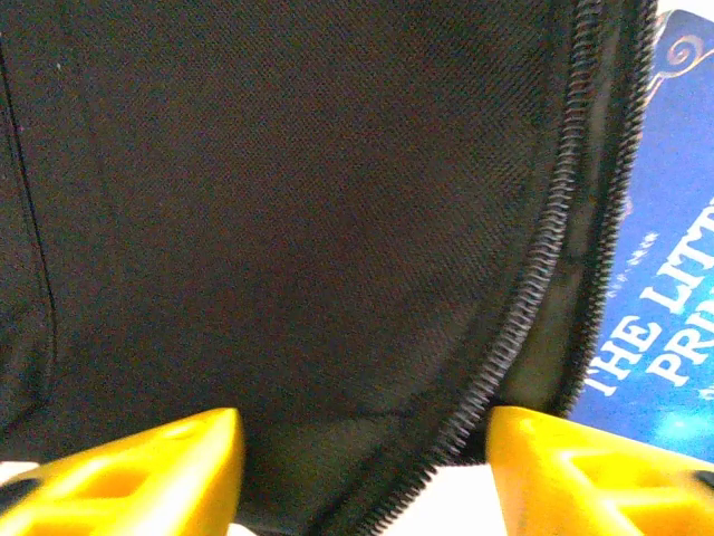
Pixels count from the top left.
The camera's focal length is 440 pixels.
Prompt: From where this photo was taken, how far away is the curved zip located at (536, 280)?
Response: Approximately 8.6 centimeters.

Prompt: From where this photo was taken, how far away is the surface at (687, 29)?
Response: Approximately 12.4 centimeters.

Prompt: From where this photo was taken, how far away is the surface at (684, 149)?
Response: Approximately 13.6 centimeters.

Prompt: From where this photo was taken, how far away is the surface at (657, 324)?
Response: Approximately 15.5 centimeters.

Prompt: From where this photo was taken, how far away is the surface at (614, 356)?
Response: Approximately 16.1 centimeters.

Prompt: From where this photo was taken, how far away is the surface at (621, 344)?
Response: Approximately 15.9 centimeters.

